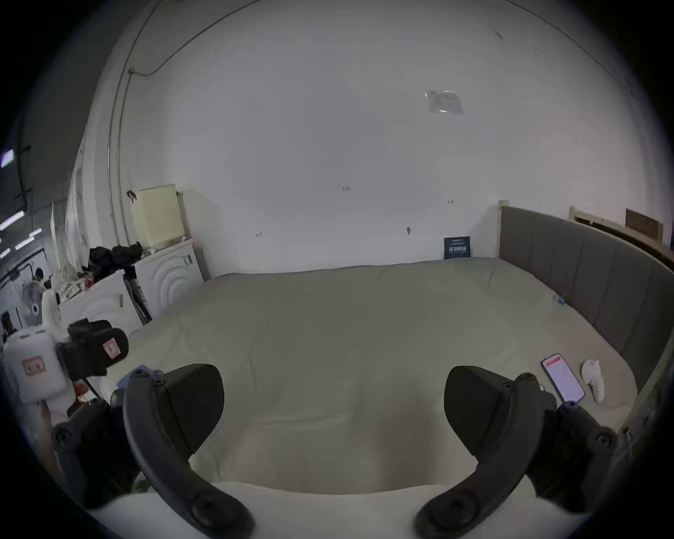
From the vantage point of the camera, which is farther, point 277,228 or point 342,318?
point 277,228

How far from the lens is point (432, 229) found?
3.574ft

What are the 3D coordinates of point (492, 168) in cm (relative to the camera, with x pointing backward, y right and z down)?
(-86.7, 94.5, -61.4)

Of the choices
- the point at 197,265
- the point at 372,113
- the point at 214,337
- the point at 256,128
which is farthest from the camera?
the point at 197,265

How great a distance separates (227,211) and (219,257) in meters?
0.397

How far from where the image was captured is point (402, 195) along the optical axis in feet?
3.462

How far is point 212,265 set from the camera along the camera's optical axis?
1.483 meters

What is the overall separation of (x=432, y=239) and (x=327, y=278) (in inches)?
26.30

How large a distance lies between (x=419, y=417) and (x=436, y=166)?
1.169 metres

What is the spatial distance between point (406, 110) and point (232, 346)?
4.661 feet

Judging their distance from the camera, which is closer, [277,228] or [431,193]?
[431,193]

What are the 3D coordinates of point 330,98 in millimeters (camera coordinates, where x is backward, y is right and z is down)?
(-899, -41, -1019)

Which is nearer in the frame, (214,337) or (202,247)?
(214,337)

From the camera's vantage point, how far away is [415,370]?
0.417 m

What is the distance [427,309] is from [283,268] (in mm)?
994

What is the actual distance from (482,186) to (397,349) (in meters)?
1.096

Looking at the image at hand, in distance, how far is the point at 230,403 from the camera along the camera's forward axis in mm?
373

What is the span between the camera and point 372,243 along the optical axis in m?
1.179

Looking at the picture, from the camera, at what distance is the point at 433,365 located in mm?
418

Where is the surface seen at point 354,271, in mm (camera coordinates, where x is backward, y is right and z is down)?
(-1108, 98, 6)

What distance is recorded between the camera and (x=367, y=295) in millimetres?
814

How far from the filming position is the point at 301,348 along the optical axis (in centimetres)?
56.0

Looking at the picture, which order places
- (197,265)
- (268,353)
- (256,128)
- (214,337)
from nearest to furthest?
(268,353)
(214,337)
(256,128)
(197,265)
